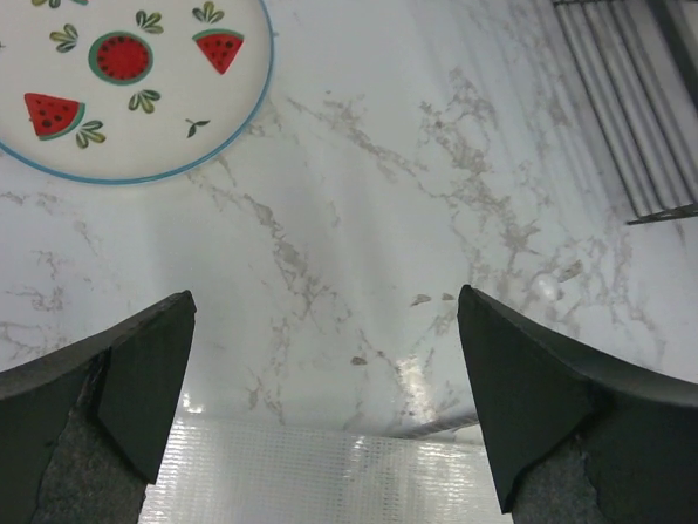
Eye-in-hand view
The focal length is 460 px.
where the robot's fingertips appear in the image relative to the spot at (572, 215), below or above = below
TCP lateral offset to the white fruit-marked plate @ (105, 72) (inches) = 6 left
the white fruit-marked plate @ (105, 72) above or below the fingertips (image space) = above
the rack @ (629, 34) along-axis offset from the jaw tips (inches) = 13
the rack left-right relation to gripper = right
